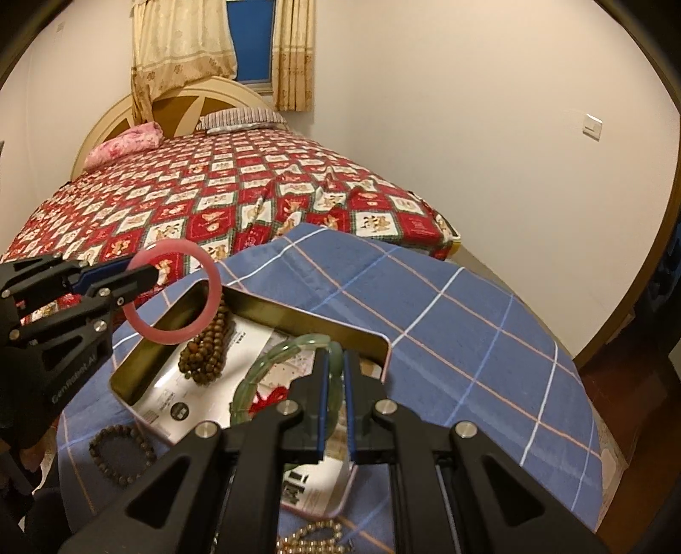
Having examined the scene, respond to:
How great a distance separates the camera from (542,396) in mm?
201

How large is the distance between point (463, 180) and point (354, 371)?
1.508 meters

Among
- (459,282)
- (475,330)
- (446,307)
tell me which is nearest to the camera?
(475,330)

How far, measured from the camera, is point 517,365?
0.235 metres

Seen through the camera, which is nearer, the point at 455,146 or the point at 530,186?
the point at 530,186

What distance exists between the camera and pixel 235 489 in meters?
0.042

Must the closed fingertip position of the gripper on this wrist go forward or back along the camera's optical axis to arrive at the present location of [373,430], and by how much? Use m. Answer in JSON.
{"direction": "back", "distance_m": 0.060}

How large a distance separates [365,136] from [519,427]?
228.0 cm

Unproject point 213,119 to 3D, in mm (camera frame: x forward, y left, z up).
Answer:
(1384, 826, 1185)

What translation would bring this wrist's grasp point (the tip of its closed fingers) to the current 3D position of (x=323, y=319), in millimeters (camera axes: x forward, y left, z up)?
(92, 8, 12)

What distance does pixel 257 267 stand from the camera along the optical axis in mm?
325

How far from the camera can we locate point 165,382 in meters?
0.200

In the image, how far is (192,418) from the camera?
0.596 feet

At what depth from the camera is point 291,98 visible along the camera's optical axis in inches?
66.86

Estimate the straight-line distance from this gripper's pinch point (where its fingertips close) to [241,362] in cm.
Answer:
13.7

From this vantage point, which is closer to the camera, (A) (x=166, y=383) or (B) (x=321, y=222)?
(A) (x=166, y=383)

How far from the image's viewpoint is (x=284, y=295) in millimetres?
303

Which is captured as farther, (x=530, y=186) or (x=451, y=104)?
(x=451, y=104)

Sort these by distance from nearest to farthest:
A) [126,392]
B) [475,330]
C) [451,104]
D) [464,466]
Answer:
1. [464,466]
2. [126,392]
3. [475,330]
4. [451,104]

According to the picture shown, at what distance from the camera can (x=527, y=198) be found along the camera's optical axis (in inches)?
36.29

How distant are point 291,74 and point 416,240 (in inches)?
80.11

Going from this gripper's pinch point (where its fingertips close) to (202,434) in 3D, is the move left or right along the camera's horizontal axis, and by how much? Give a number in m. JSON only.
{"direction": "left", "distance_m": 0.037}

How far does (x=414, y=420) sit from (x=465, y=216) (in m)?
1.528

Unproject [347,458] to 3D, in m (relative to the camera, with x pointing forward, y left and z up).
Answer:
(0.170, -0.011, -0.128)

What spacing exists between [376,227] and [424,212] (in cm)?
19.0

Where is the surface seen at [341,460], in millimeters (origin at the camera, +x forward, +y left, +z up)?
(169, -7, -129)

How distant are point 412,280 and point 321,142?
2.334m
